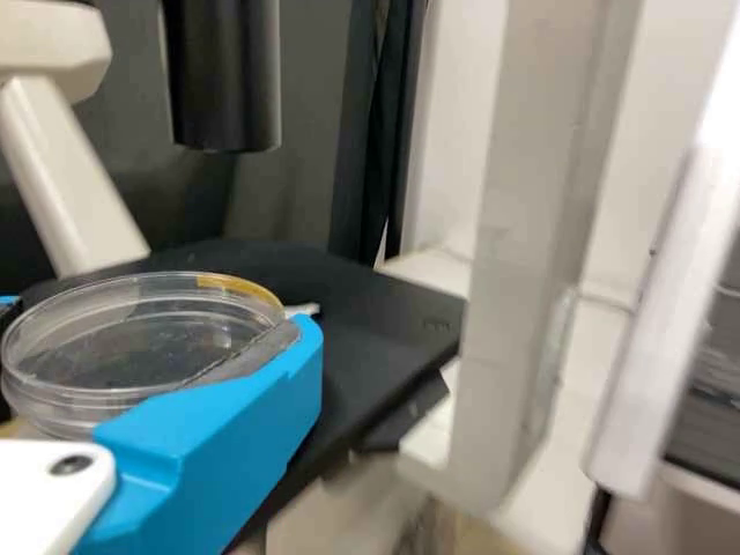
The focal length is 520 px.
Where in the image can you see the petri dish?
[140,348]

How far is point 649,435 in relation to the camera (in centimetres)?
18.8
